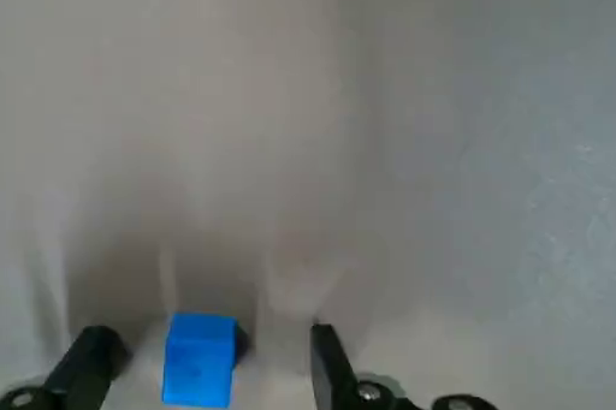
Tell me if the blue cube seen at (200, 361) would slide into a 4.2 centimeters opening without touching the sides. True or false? true
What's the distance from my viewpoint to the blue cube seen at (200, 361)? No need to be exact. approx. 5 inches
